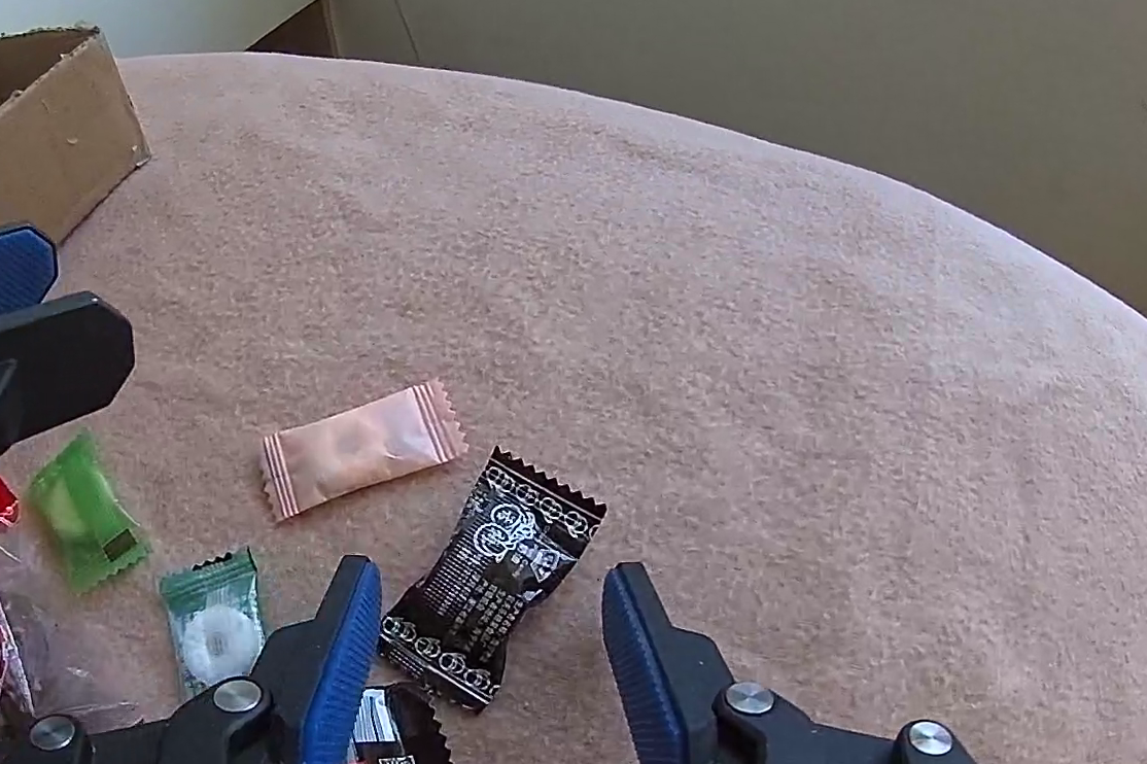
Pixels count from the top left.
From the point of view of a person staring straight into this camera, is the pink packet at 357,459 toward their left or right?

right

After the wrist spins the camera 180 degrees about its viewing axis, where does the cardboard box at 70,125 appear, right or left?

right

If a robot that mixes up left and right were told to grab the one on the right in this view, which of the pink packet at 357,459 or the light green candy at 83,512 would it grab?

the light green candy

